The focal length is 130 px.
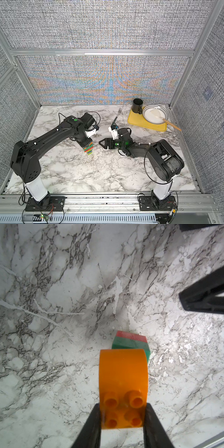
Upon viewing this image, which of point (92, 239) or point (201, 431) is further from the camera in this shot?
point (201, 431)

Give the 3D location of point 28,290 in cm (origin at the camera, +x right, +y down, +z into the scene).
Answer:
(-11.7, -6.1, 18.6)

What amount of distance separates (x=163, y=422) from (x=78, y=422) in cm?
16.8

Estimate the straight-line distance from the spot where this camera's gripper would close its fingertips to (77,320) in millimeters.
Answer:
135

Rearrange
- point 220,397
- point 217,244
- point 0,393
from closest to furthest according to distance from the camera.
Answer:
1. point 217,244
2. point 220,397
3. point 0,393

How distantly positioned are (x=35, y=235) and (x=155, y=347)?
0.212 m

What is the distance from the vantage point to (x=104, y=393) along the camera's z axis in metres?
0.079

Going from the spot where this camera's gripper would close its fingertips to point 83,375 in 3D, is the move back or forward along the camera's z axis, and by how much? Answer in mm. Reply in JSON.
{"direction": "forward", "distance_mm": 125}

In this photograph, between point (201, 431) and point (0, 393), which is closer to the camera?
point (201, 431)

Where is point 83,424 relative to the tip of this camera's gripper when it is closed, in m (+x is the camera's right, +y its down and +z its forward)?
(-0.064, 0.116, 0.162)

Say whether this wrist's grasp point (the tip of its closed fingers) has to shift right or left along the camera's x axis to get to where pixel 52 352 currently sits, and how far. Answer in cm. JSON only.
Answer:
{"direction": "left", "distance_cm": 10.3}

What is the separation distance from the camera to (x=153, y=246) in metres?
0.151

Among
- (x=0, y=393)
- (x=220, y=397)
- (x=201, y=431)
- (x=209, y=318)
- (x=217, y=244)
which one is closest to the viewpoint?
(x=217, y=244)

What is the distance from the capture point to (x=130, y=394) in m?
0.077

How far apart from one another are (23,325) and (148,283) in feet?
0.645

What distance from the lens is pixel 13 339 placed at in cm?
21.4

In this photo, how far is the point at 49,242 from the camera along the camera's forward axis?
6.48 inches

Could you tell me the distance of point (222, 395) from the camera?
0.648 ft

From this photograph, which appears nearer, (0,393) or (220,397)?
(220,397)

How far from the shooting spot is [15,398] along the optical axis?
0.254 metres

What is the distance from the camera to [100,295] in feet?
0.578

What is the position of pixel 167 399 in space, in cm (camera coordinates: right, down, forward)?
(10.0, 10.6, 21.4)

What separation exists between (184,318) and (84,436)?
174 millimetres

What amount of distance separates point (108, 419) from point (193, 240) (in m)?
0.195

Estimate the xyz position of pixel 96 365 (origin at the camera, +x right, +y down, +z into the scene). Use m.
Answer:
(-0.025, 0.046, 0.211)

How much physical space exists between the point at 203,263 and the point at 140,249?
0.080 meters

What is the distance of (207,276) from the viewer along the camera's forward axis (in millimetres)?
57
